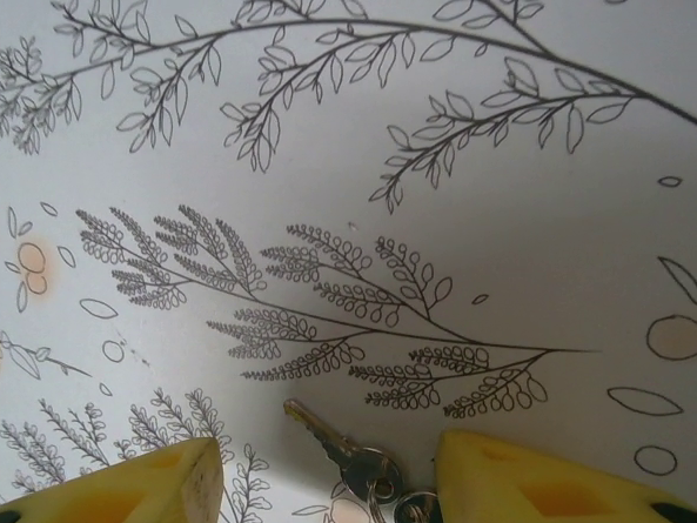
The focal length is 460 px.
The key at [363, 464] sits 10 mm from the gripper's fingertips.
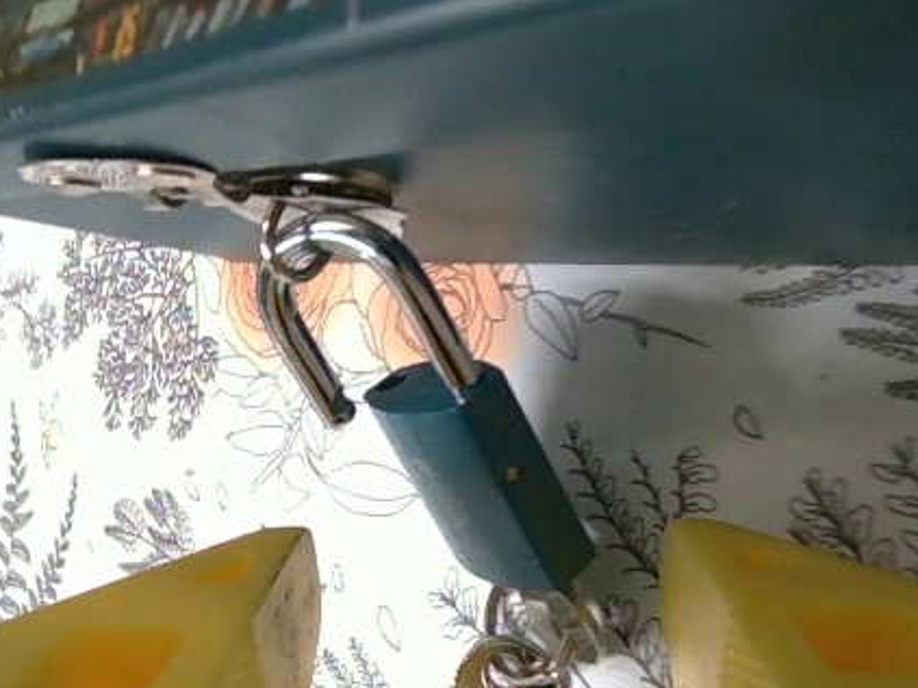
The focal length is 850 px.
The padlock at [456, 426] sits 17 mm from the gripper's fingertips.
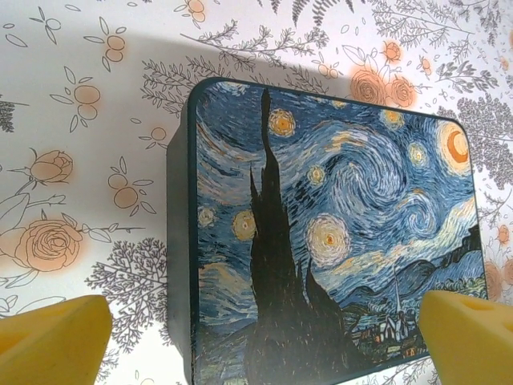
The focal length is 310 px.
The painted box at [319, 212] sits 57 mm from the gripper's fingertips.
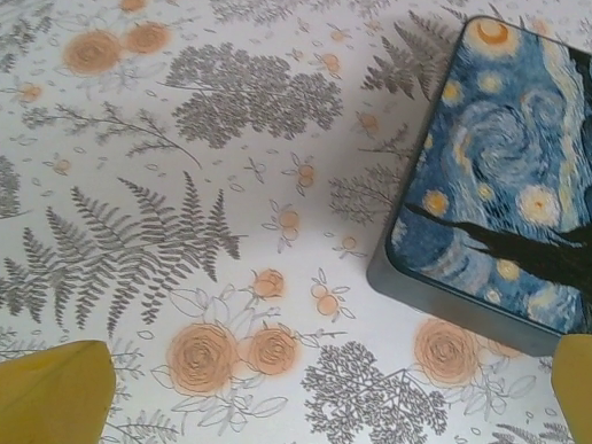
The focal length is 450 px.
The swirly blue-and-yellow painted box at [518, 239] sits 160 mm from the gripper's fingertips.
